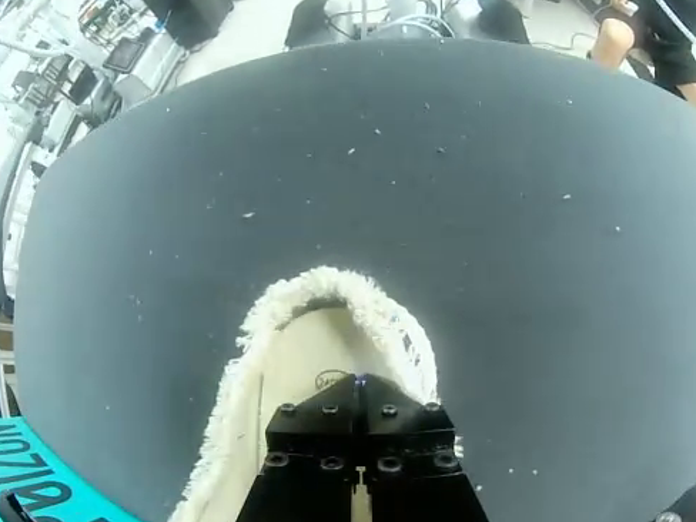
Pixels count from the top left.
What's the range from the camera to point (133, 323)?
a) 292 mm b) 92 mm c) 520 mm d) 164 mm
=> d
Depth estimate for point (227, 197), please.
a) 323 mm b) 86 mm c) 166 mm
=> c
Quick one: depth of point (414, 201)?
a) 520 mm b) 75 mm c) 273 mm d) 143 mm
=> d
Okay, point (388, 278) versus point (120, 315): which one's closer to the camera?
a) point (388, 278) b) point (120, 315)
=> a
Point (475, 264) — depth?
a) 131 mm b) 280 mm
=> a
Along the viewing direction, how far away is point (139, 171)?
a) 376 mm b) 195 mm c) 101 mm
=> b
